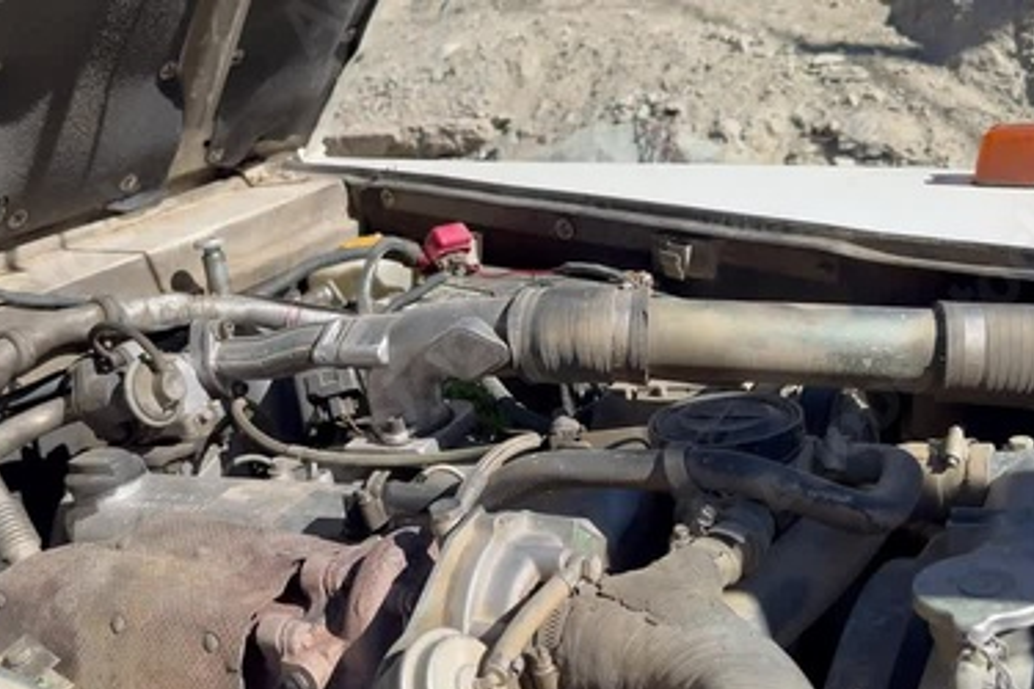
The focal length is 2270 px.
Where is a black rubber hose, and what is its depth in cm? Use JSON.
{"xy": [732, 480], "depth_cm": 162.0}
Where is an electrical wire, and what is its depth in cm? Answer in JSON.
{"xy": [343, 456], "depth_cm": 190.9}
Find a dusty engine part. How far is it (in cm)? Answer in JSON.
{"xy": [191, 497], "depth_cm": 185.5}
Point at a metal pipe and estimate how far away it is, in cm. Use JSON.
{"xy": [792, 343], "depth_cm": 170.6}
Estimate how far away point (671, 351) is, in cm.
172.8
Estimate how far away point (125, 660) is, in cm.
165.9
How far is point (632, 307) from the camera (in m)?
1.74
